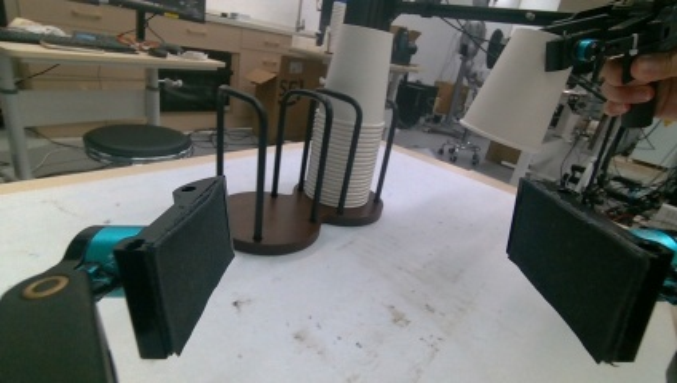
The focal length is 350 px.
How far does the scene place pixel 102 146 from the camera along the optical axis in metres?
1.03

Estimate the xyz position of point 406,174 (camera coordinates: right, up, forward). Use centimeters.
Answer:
(11.1, 2.7, 56.9)

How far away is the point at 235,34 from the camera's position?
271.2 centimetres

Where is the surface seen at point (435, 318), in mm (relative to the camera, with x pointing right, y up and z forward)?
(73, -96, 262)

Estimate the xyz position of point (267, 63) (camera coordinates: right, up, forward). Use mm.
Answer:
(-625, 1126, 3028)

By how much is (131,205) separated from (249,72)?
2842 millimetres

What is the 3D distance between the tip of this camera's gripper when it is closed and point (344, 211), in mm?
262

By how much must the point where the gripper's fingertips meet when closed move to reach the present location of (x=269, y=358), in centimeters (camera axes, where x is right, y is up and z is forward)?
(-5.1, -9.1, 9.1)

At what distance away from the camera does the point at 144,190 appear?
0.37 m

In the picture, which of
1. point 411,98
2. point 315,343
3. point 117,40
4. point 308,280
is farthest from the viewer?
point 411,98

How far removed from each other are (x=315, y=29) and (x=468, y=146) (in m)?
1.97

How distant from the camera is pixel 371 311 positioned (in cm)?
25.6

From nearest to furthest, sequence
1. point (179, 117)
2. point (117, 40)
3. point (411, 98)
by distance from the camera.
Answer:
point (117, 40)
point (179, 117)
point (411, 98)

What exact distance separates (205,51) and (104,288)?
289.5cm

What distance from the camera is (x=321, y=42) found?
2536 millimetres

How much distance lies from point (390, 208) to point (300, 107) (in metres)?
2.45

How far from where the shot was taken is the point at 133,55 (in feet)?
4.50

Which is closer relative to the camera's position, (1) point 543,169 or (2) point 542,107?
(2) point 542,107

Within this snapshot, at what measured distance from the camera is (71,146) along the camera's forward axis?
2054mm

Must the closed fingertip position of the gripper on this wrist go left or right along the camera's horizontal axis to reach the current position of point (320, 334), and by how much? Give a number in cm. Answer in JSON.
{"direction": "left", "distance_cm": 2.2}

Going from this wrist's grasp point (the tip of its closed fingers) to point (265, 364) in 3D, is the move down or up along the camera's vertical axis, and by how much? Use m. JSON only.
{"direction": "down", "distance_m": 0.093}

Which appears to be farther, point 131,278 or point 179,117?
point 179,117

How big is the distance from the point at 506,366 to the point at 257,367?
6.40 inches

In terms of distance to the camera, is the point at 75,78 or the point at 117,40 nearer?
the point at 117,40

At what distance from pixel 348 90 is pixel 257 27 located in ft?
9.43

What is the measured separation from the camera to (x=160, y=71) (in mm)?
2192

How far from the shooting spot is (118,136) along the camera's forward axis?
3.664ft
